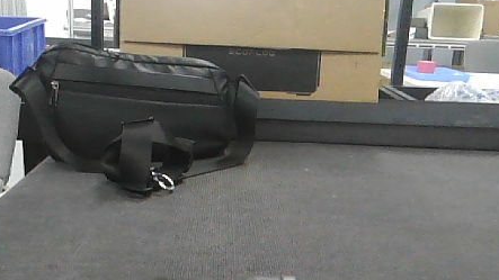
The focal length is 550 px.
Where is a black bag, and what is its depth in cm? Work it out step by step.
Position in the image: (195, 110)
Edges: (29, 109), (254, 135)
Size in the image = √((254 - 29)² + (135 - 109)²) = 226 px
Physical size ≈ 32.5 cm
Depth = focal length · physical size / size in the image = 550 · 32.5 / 226 = 79.1 cm
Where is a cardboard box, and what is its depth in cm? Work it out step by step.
Position in the image: (302, 34)
Edges: (119, 28), (382, 39)
Size in the image = √((382 - 119)² + (39 - 28)²) = 263 px
Physical size ≈ 44.8 cm
Depth = focal length · physical size / size in the image = 550 · 44.8 / 263 = 93.7 cm
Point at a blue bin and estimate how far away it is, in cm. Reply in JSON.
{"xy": [9, 43], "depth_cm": 151.0}
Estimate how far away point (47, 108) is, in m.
0.797
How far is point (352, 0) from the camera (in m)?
0.926
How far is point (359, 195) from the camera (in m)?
0.708
